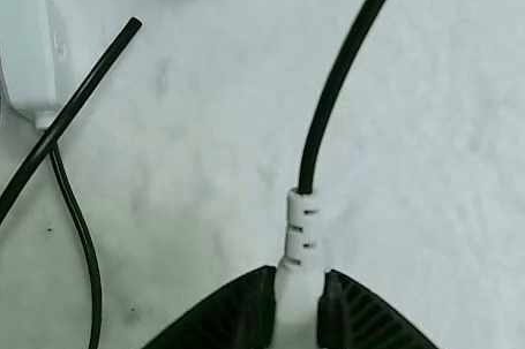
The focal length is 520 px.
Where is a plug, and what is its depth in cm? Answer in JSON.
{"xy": [29, 23], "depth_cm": 20.8}
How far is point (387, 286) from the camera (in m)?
0.21
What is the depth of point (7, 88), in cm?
20.5
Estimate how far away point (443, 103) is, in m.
0.22
